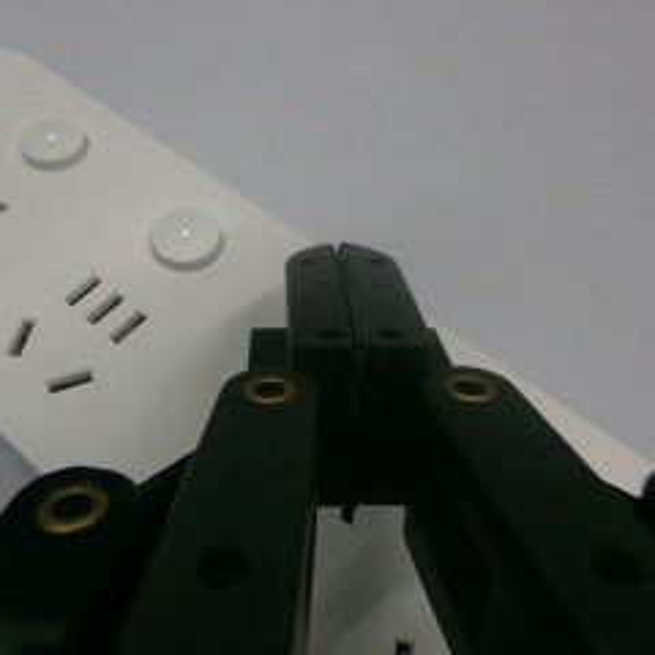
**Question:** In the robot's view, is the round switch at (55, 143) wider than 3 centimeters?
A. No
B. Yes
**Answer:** A. No

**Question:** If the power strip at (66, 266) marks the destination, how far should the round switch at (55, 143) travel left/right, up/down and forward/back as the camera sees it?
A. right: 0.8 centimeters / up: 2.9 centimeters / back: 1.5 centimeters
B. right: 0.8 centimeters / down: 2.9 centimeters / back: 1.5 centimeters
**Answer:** B. right: 0.8 centimeters / down: 2.9 centimeters / back: 1.5 centimeters

